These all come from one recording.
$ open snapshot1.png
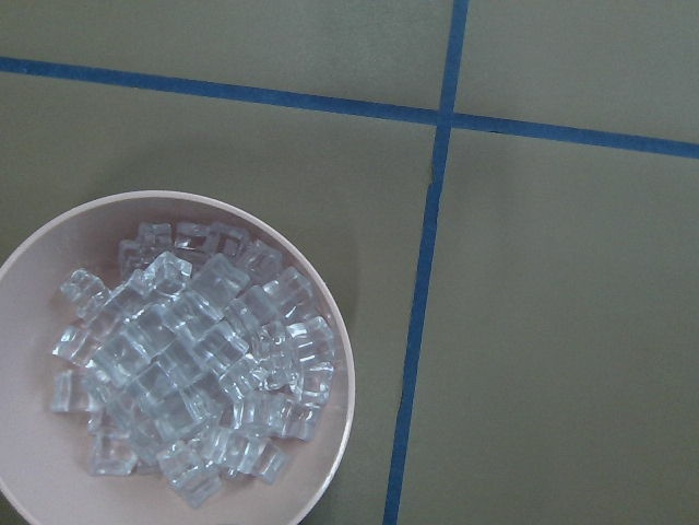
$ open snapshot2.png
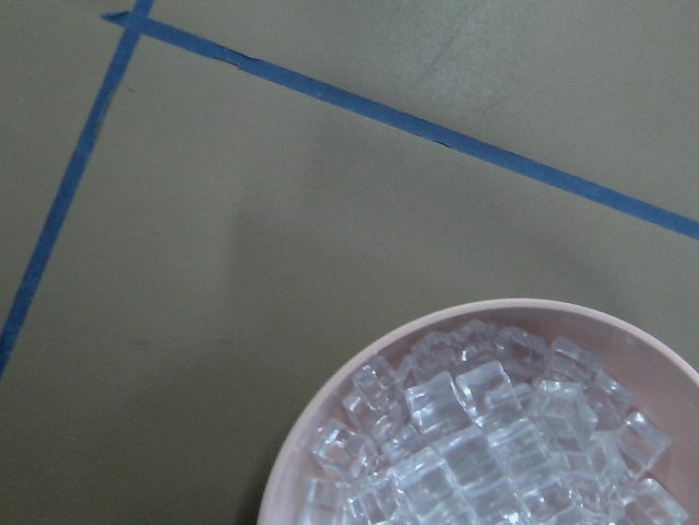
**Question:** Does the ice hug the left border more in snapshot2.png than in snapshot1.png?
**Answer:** No.

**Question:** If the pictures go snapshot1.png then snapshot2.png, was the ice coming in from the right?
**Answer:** No.

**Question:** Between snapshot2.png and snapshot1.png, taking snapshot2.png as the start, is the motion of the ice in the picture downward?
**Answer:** No.

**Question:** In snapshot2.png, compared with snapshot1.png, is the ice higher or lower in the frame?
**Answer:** Lower.

